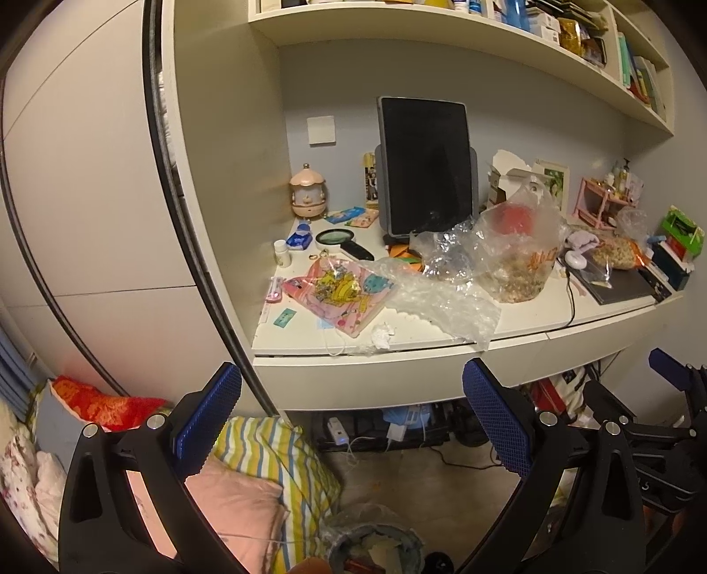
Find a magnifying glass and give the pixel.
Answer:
(340,241)

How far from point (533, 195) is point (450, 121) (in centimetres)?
25.4

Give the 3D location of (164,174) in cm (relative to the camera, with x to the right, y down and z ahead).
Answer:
(-27.5, -16.6, 30.5)

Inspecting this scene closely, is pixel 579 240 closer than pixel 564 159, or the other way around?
pixel 579 240

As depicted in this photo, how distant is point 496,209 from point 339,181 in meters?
0.520

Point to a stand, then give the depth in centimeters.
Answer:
(427, 164), 55.1 centimeters

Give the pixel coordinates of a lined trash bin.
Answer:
(376, 548)

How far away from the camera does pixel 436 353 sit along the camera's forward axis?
1.456 feet

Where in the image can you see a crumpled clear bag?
[446, 254]

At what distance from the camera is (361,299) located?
1.721 feet

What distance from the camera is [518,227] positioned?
53.6cm

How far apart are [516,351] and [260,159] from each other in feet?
2.167

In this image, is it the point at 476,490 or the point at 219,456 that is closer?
the point at 219,456

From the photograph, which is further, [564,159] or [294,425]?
[564,159]

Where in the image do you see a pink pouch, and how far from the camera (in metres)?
[340,292], 0.544 metres

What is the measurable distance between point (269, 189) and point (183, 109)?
0.376m

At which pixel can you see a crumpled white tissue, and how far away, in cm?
[382,334], 44.7 cm

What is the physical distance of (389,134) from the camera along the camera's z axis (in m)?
0.520

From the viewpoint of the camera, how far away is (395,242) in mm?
708

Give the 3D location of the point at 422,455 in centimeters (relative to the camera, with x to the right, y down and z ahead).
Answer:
(29.4, 69.3, 94.0)

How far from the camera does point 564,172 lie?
0.779 m

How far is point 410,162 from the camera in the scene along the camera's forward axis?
547 mm

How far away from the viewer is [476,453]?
0.904m
